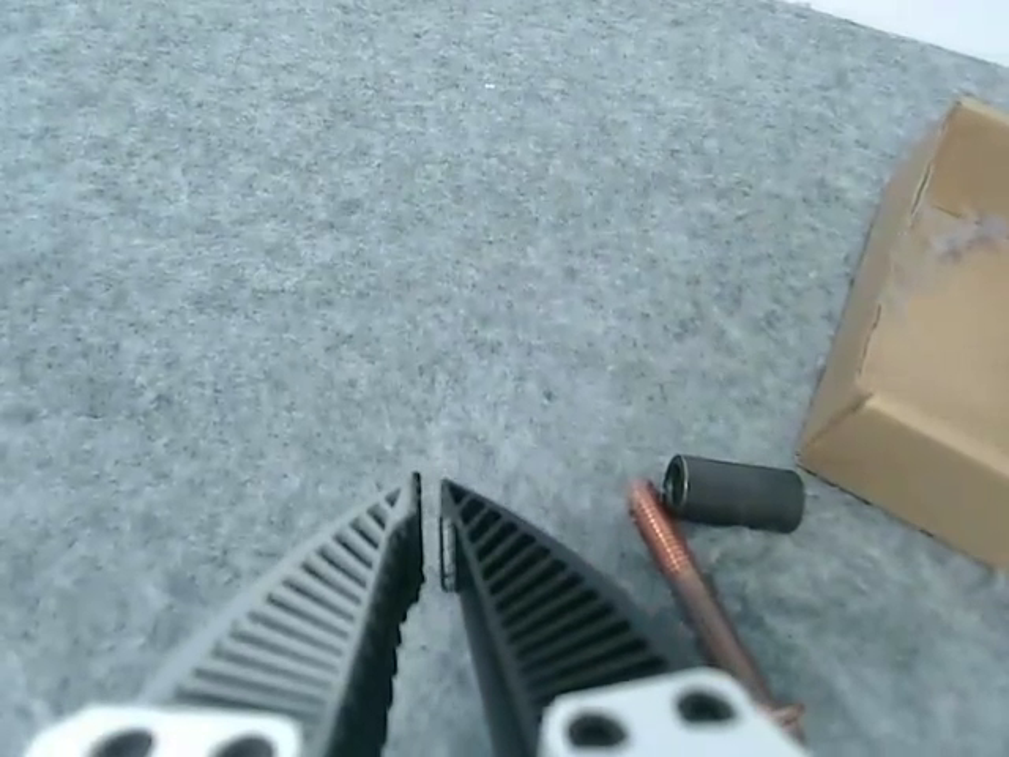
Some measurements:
**width of the bare sleeve at (735, 494) (m)? Use a full sentence.**
The bare sleeve at (735, 494) has a width of 0.017 meters.

**How much does the bare sleeve at (735, 494) measure along its longest side (m)? Use a full sentence.**
At full length, the bare sleeve at (735, 494) measures close to 0.038 meters.

**Range to the bare sleeve at (735, 494) (m)? Use a full sentence.**
In this image, the depth of the bare sleeve at (735, 494) is roughly 0.191 meters.

